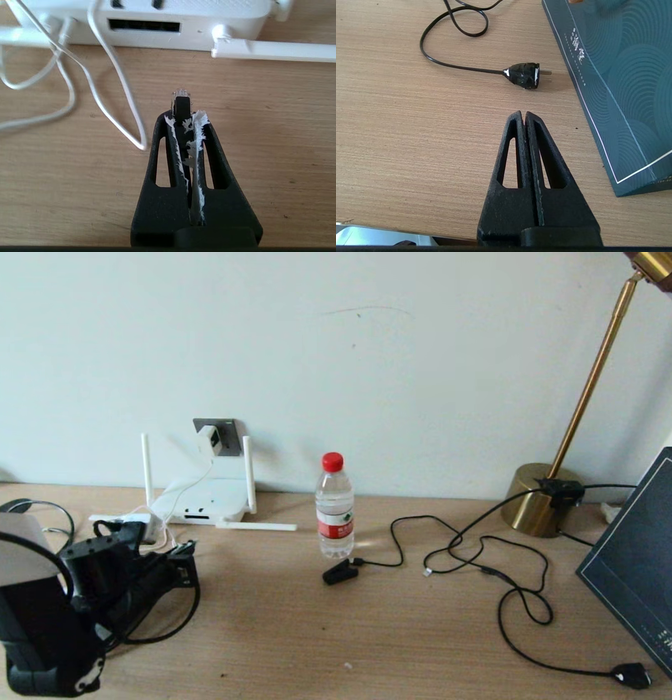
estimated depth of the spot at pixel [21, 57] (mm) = 179
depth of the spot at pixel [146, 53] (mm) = 189
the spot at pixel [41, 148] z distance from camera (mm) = 143
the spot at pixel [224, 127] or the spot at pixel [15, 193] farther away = spot at pixel [224, 127]
